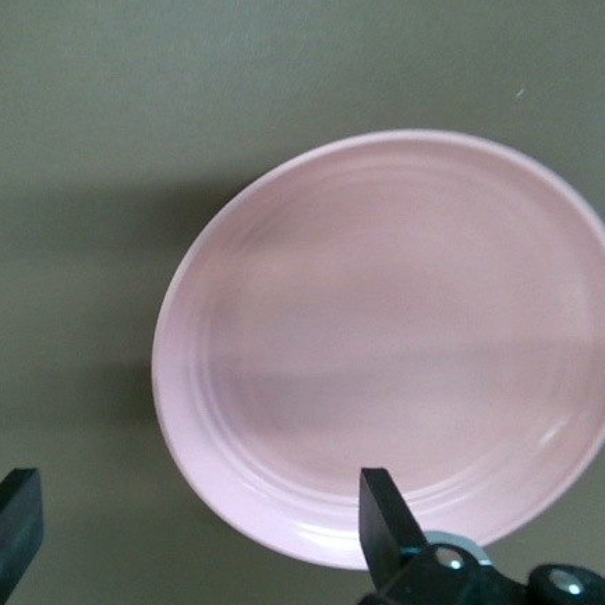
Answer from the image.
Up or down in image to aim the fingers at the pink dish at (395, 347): up
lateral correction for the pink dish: right
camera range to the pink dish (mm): 245
